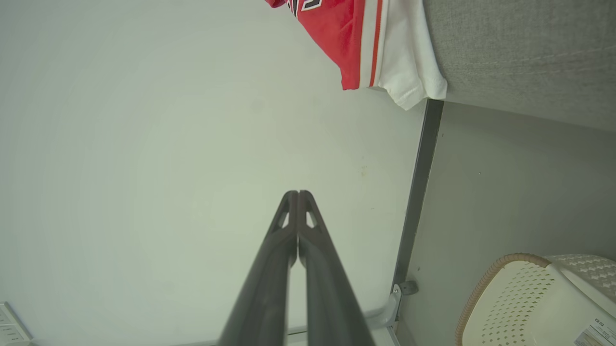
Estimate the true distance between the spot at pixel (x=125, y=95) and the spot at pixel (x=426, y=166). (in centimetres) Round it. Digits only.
78

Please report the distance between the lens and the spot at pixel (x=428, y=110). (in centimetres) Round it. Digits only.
63

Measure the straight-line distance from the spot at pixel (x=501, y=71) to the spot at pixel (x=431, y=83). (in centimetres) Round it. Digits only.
6

